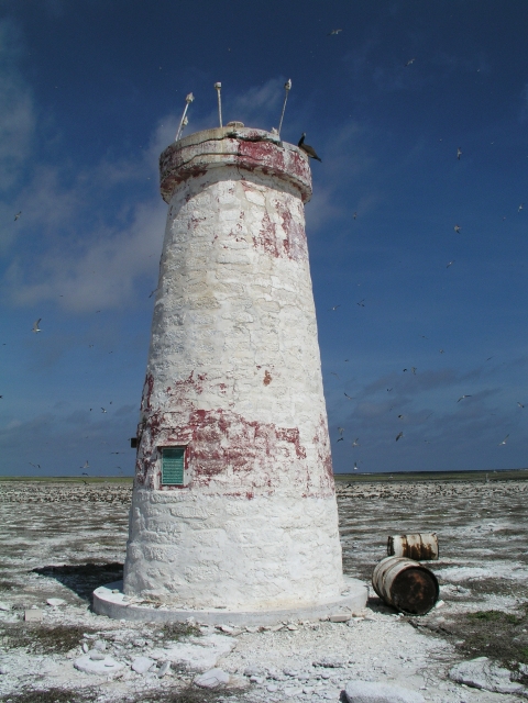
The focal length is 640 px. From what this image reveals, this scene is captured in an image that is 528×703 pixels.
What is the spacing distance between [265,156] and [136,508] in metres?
5.29

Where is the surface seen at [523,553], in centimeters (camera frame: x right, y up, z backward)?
(588, -458, -1459)

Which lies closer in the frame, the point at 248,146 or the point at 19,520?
the point at 248,146

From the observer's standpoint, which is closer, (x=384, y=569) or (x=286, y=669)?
(x=286, y=669)

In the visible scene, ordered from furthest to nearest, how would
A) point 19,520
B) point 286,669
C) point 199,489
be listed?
1. point 19,520
2. point 199,489
3. point 286,669

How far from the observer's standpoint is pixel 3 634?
7895mm

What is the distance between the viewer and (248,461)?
27.6ft

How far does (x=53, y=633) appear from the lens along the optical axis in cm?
786

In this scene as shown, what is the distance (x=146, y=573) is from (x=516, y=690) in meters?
4.58

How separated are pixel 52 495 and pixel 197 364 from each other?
40.5 metres

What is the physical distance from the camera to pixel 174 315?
912 centimetres

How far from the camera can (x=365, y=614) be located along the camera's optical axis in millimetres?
8570

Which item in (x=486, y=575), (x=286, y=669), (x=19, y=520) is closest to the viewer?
(x=286, y=669)

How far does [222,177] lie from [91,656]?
639 centimetres

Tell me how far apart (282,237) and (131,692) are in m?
6.11

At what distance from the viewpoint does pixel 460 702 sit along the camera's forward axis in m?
5.87

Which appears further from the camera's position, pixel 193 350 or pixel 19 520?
pixel 19 520

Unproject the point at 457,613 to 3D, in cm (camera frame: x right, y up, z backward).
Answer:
(272, -369, -905)

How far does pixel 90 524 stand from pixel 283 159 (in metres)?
17.2

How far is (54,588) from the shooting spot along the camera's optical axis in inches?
423

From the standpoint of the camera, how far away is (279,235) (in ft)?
30.8

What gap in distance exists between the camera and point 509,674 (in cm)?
651

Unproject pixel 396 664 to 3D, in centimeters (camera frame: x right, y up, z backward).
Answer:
(140, -332, -681)
